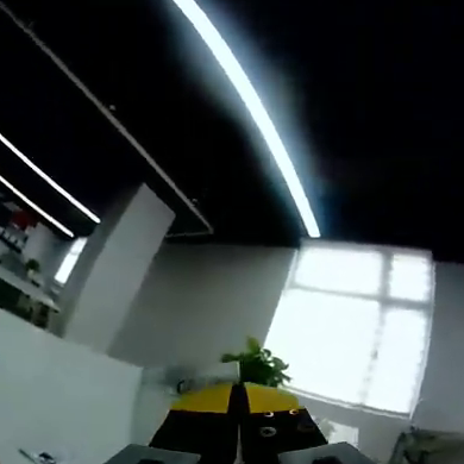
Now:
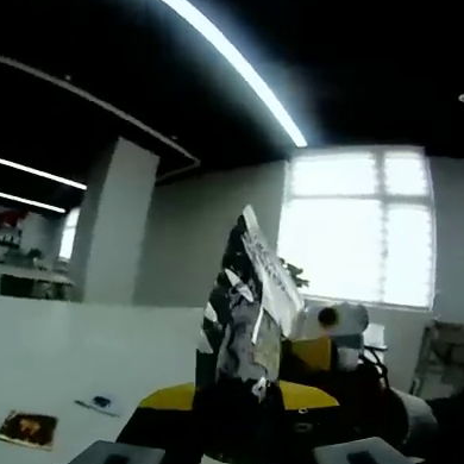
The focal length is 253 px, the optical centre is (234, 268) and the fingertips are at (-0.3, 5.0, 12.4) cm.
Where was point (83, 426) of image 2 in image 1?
out of view
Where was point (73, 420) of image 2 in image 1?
out of view
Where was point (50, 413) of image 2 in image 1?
out of view
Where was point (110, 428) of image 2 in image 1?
out of view
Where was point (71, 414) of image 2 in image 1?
[12, 462]
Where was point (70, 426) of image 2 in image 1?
out of view
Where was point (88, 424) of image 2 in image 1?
out of view
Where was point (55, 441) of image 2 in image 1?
out of view
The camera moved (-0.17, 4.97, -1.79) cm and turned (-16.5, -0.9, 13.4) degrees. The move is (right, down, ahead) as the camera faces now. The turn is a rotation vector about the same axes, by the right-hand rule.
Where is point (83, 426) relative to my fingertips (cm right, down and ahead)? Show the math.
In image 1: out of view, so can't triangulate
Depth by eye ≈ 20.3 cm
Right of the camera ≈ -16.7 cm
Down from the camera ≈ 17.5 cm
Offset = (right, down, depth) − fingertips = (-16.7, 17.5, 20.3) − (-0.3, 5.0, 12.4) = (-16.4, 12.5, 7.9) cm
Is that point where the fingertips would close? no
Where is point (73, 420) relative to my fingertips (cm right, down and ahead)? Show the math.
In image 1: out of view, so can't triangulate
Depth by eye ≈ 20.5 cm
Right of the camera ≈ -18.4 cm
Down from the camera ≈ 17.3 cm
Offset = (right, down, depth) − fingertips = (-18.4, 17.3, 20.5) − (-0.3, 5.0, 12.4) = (-18.1, 12.3, 8.1) cm
Is that point where the fingertips would close? no
